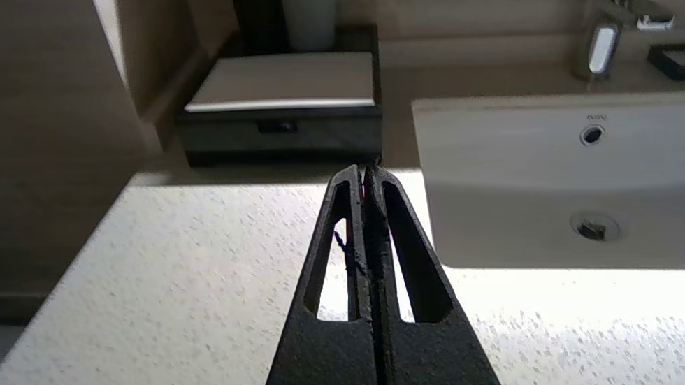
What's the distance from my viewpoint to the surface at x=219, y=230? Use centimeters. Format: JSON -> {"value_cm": 40.9}
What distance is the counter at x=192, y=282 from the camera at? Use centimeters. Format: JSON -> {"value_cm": 36.1}
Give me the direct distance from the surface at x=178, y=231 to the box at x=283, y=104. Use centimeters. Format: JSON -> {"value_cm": 16.8}
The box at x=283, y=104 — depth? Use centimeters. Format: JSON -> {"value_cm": 48.0}
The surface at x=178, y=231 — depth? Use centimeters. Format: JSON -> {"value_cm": 41.1}
